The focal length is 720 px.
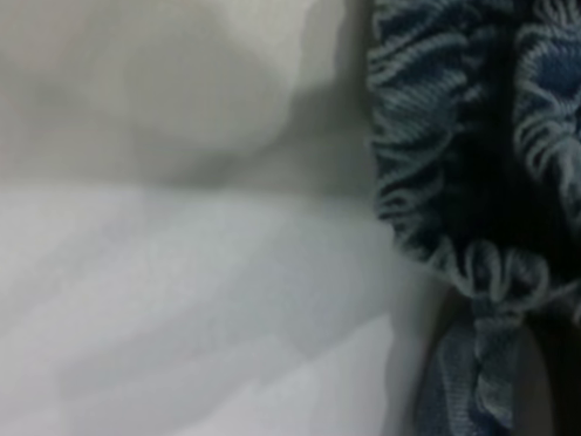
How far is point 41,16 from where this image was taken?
11.1 cm

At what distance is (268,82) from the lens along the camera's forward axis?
13.8 centimetres

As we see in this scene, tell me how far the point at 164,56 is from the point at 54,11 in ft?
0.064

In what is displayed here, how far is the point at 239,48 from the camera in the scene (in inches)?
5.18

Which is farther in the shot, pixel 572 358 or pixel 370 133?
pixel 370 133

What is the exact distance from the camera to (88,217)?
0.432ft

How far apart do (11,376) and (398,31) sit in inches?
3.92

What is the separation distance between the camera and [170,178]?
0.449ft

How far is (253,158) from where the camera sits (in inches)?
5.71

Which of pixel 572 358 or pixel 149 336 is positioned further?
pixel 149 336

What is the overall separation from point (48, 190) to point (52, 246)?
1.1cm

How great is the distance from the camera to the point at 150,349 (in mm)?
154

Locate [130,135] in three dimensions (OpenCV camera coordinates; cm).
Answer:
(-2.8, -1.5, 12.8)

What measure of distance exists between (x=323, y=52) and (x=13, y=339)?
0.079 meters

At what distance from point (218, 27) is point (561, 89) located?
2.71 inches

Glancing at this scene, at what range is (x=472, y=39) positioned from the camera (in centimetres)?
14.3

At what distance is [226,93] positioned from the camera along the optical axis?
135 mm

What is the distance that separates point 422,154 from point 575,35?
1.48 inches

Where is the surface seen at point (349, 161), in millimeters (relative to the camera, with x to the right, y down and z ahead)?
(13, -13, 159)

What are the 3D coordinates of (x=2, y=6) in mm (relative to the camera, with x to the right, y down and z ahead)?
(-42, -31, 107)

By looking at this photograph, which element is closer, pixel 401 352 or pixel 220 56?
pixel 220 56
